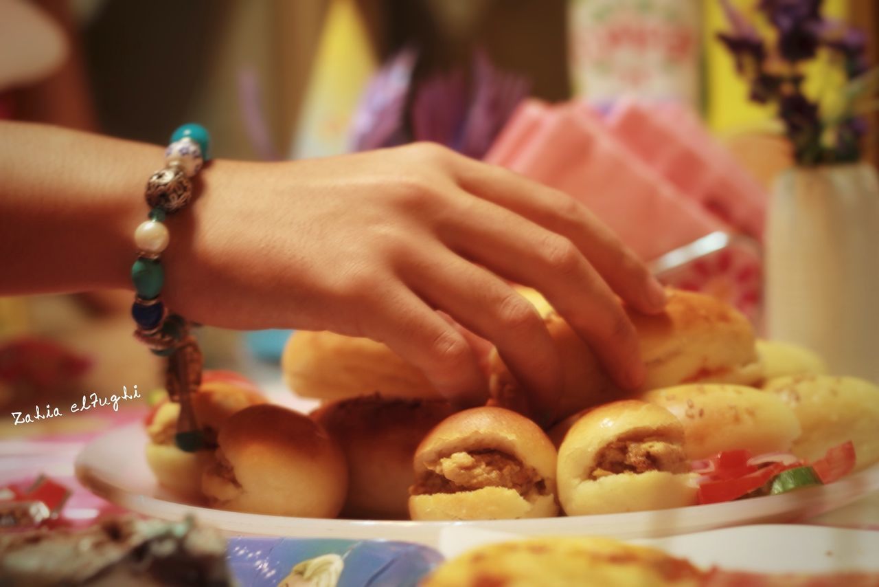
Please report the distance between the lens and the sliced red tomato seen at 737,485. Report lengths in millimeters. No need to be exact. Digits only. 322
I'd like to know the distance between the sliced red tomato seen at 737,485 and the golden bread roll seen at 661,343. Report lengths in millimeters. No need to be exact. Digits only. 63
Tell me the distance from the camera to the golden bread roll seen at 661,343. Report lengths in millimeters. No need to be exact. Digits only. 374
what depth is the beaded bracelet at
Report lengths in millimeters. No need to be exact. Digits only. 349
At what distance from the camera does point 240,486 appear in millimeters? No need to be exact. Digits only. 345
